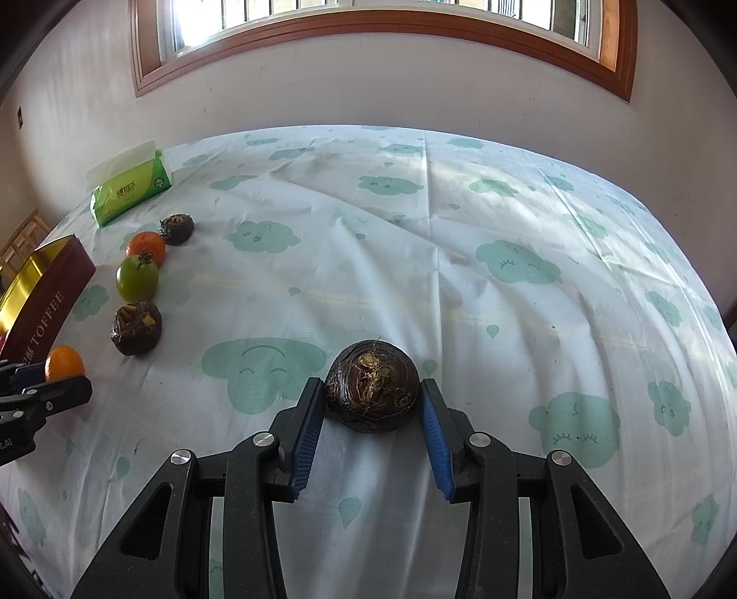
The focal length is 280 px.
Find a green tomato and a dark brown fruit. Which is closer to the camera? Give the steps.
Green tomato: at (137, 277), depth ≈ 14.7 cm
Dark brown fruit: at (372, 383), depth ≈ 10.5 cm
Comparison: 10.5 < 14.7
Answer: dark brown fruit
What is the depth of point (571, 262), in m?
0.191
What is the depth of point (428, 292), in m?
0.166
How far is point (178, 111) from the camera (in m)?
0.591
